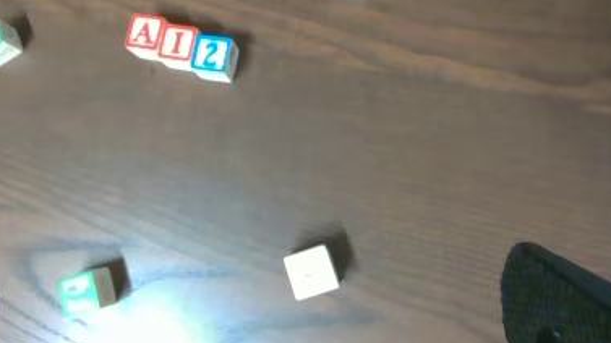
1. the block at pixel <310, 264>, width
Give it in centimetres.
3.0 cm.
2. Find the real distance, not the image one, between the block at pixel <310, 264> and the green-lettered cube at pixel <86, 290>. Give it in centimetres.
16.9 cm.
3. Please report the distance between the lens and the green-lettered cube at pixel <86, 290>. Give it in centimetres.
39.4 cm.
